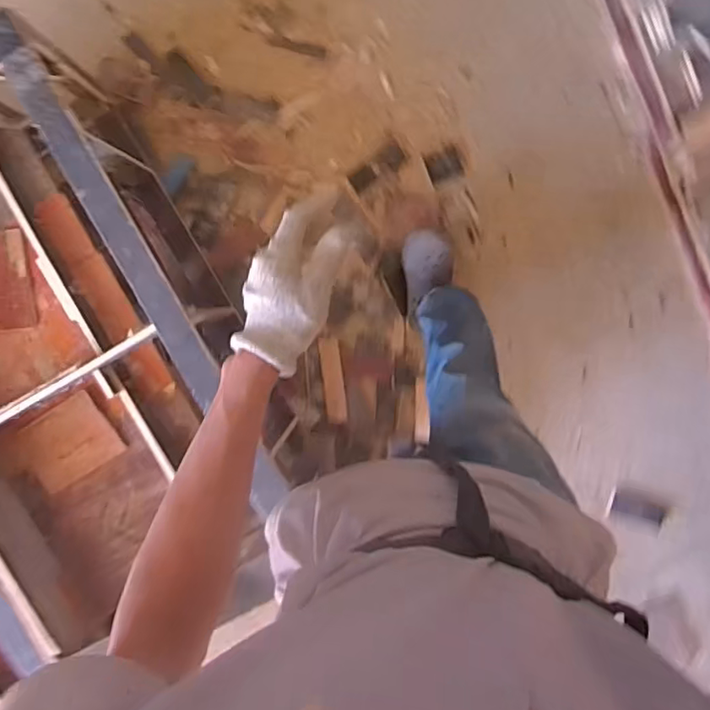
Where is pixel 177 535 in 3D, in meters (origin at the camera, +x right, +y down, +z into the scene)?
(-0.140, 0.143, 0.454)

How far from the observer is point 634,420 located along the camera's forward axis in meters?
1.645

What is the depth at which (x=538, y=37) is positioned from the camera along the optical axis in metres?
1.502

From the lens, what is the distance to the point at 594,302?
5.246 ft

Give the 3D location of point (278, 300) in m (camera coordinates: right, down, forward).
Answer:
(-0.066, -0.047, 0.497)

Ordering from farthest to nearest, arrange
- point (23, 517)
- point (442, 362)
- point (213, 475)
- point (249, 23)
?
point (249, 23), point (23, 517), point (442, 362), point (213, 475)

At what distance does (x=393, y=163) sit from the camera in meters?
1.524

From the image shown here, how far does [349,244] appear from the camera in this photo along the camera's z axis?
150.2cm

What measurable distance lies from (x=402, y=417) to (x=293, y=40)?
40.31 inches

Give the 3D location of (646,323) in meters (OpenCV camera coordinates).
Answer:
(0.792, -0.085, 1.614)

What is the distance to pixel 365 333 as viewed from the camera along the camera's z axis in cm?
155.3

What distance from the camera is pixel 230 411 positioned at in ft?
1.593

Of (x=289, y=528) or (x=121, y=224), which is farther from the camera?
(x=121, y=224)

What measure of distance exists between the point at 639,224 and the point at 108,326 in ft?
4.440

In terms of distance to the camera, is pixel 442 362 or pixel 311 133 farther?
pixel 311 133

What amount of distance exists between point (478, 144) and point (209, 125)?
70.4cm

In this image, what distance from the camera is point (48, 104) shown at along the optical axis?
1026 millimetres

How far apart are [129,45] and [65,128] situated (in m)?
0.586

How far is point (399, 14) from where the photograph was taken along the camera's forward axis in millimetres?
1502

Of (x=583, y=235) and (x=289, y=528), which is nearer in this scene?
(x=289, y=528)

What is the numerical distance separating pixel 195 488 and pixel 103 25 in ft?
4.842

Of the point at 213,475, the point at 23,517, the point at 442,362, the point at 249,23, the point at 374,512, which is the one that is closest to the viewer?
the point at 213,475

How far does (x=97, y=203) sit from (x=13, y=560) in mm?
718
